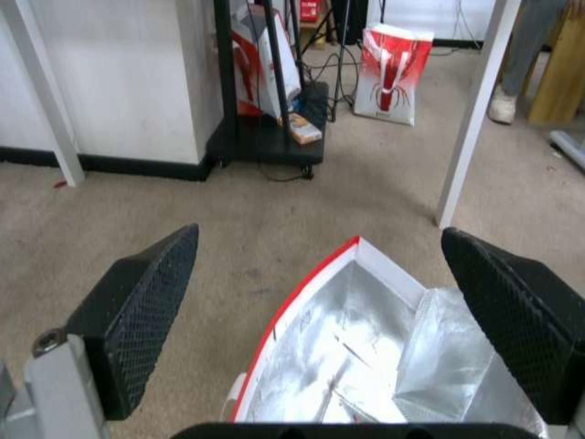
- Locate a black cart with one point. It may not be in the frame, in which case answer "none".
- (x=268, y=139)
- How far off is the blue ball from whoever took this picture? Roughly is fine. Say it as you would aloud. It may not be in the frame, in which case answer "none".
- none
